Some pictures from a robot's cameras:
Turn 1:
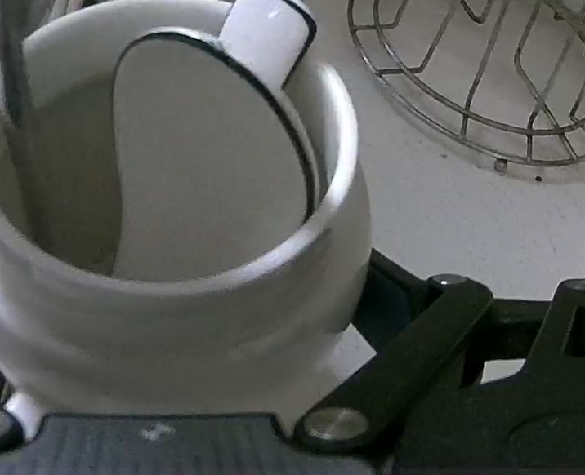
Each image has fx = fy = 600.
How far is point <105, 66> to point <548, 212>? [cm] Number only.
22.1
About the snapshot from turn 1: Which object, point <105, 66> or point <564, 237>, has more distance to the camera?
point <564, 237>
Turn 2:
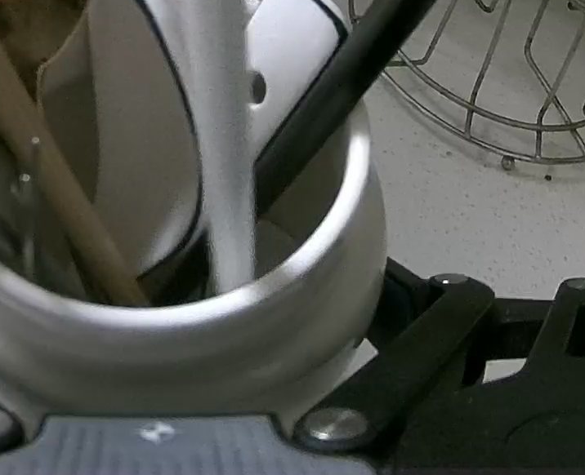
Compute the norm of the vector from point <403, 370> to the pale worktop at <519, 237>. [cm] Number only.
18.2
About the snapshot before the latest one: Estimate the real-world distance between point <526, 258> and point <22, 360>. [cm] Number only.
21.5
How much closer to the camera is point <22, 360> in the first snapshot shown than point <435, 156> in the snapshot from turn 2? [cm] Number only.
16.6
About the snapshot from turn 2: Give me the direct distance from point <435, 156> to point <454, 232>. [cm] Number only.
3.7
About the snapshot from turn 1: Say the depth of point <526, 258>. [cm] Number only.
24.8
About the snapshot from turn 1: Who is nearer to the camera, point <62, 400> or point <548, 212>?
point <62, 400>
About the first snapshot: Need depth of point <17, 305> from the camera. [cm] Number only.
8.1
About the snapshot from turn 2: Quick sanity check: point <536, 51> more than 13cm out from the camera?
yep
